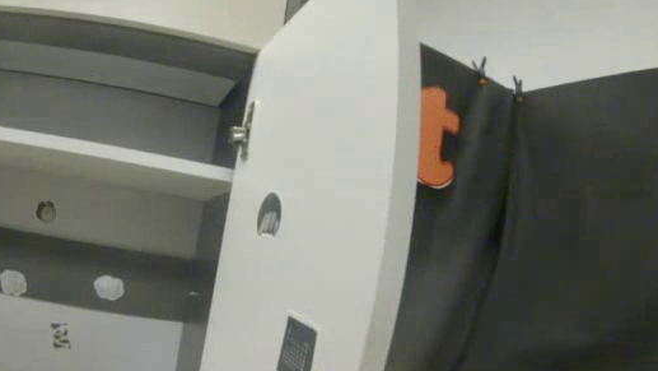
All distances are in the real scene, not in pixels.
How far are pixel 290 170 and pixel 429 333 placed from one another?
75.8cm

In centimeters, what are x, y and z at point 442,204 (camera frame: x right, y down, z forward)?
(26.6, 4.6, 93.3)

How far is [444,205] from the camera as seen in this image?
0.94 metres

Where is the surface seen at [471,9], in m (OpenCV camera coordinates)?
(0.762, -0.993, 1.827)

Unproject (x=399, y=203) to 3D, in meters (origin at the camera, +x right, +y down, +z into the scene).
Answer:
(0.031, 0.008, 0.177)

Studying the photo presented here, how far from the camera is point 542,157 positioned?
1021 mm

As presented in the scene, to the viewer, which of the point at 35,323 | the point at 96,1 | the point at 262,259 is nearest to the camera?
the point at 262,259

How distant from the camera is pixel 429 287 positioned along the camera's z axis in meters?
0.89

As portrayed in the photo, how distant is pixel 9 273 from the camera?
1.575 ft

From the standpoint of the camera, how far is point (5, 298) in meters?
0.47

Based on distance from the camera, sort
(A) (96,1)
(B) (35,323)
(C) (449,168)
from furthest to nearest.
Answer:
1. (C) (449,168)
2. (B) (35,323)
3. (A) (96,1)

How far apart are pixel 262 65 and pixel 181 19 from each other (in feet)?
0.35

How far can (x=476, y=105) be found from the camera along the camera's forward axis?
107.3cm

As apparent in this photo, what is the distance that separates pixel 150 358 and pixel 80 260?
0.720ft

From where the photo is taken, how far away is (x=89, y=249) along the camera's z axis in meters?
0.55

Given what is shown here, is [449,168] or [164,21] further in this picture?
[449,168]

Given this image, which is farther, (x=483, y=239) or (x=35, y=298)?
(x=483, y=239)

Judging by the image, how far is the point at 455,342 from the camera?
90.5 centimetres

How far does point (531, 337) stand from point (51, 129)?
1.08 metres

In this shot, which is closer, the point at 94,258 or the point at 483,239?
the point at 94,258

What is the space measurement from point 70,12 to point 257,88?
22.1 centimetres

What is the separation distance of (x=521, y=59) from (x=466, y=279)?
1.08 m

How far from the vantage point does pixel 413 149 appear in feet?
0.61
